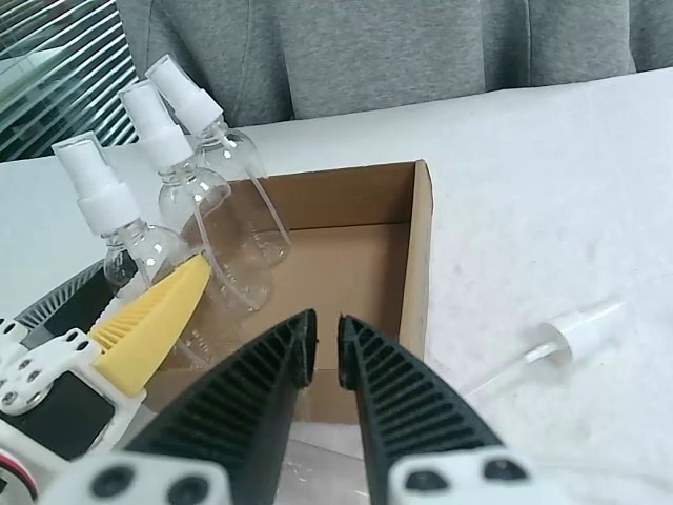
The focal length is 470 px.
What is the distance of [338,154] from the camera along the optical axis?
45.6cm

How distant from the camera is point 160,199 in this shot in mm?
259

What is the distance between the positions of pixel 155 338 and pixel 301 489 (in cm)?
10.6

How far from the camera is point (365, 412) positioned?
0.323ft

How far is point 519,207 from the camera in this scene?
1.146 ft

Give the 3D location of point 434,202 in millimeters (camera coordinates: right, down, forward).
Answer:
(70, -40, 373)

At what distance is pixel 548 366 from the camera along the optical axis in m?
0.254

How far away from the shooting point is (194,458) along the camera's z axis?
0.266 ft

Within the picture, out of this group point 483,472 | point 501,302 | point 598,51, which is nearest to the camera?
point 483,472

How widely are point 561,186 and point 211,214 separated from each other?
255 mm

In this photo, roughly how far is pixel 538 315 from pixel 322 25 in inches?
13.05

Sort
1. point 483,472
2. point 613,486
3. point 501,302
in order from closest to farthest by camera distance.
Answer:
point 483,472 → point 613,486 → point 501,302

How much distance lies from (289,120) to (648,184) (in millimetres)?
371

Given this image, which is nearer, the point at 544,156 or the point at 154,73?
the point at 154,73

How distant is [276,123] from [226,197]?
26.8 centimetres

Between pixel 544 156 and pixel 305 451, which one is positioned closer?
pixel 305 451

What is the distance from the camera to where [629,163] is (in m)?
0.360

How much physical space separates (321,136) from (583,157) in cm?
24.4

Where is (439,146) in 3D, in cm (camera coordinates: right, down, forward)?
(8.5, -9.6, 42.8)

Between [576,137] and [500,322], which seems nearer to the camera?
[500,322]

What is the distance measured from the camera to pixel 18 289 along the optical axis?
392mm

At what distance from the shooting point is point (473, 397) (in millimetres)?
250

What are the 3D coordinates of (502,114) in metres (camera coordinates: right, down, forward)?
(0.147, -0.130, 0.445)
